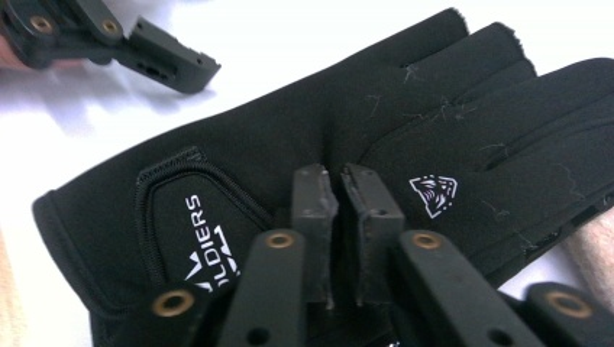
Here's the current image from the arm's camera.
> I want the one farther from the camera, the surface at <190, 313> or the surface at <51, 83>.
surface at <51, 83>
> Check: the glove at <338, 139> nearer than 69 mm to camera?
No
> Tell me the distance between the glove at <338, 139> and the surface at <300, 57>. In millimeters, please. Number only.
72
> What's the range from the camera to the surface at <86, 123>, in millimeters? Number only.
161
> Let me check the distance from the surface at <352, 125> to the surface at <51, 83>. In millimeters, please. Number only.
169
> How far is it from the surface at <190, 313> over to the surface at <86, 123>, in millimeters? Number only.
151
> The surface at <199, 151> farther than the surface at <493, 206> by, in millimeters? Number only.
20
> Can you tell how far the surface at <352, 125> is from the camera, in millimeters? Number only.
131
